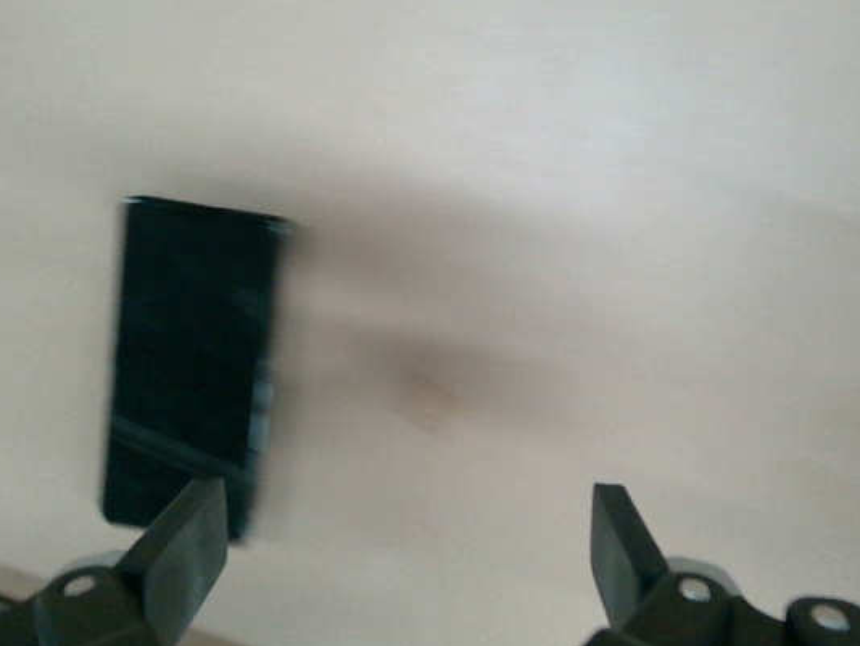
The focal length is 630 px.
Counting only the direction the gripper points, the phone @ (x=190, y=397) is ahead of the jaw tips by 112 millimetres.
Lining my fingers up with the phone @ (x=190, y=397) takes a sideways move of 105 millimetres left.
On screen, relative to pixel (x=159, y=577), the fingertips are higher.
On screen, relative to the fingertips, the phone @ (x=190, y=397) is higher.
